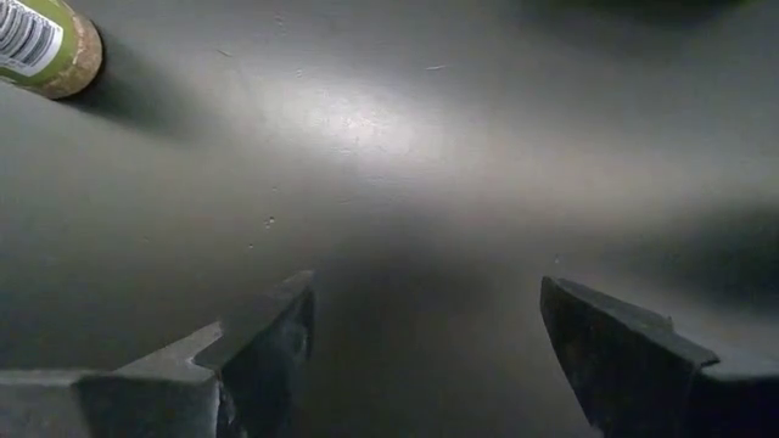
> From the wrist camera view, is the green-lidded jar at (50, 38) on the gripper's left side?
Yes.
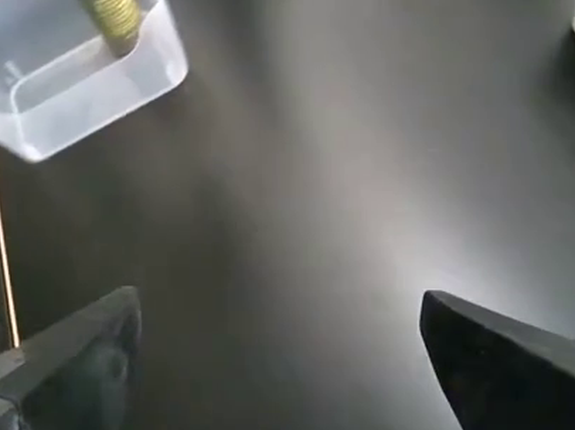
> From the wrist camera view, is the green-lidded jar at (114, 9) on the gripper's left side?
Yes.
